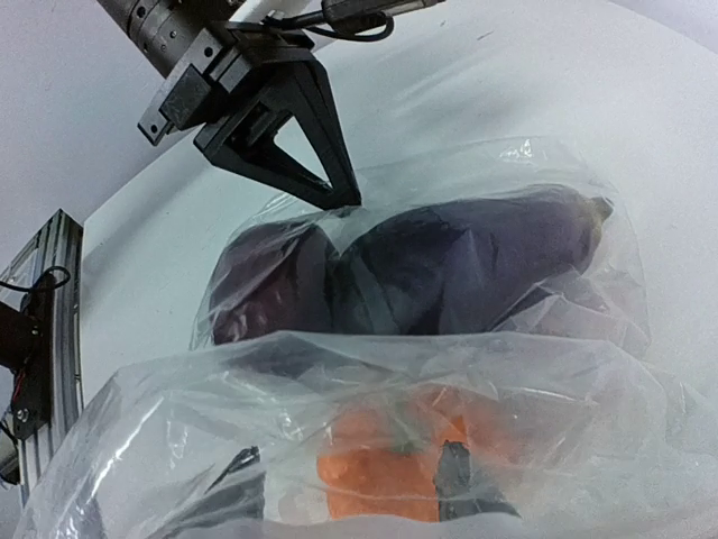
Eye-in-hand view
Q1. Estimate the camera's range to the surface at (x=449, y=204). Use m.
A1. 0.179 m

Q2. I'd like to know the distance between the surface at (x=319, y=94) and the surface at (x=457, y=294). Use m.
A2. 0.111 m

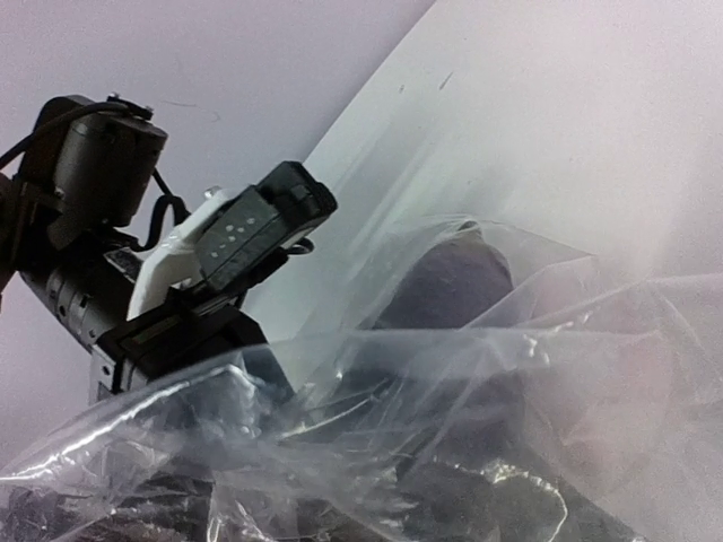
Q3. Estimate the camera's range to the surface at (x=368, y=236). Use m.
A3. 0.283 m

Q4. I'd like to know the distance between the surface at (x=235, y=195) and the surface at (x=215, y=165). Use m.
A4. 0.310 m

